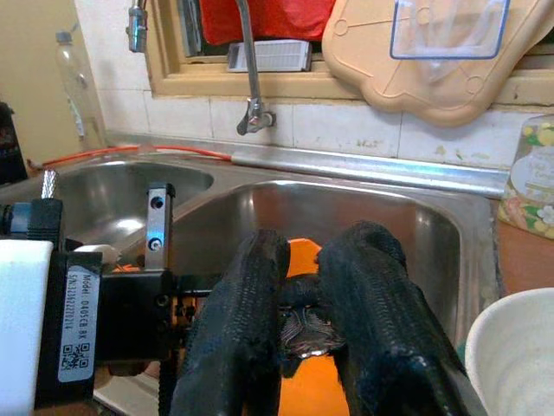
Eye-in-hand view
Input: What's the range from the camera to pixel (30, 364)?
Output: 85 millimeters.
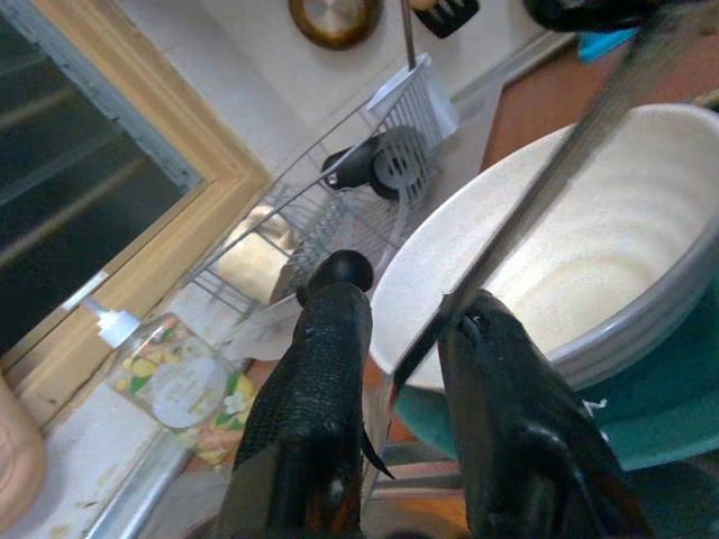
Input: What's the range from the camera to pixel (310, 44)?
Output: 738 millimeters.
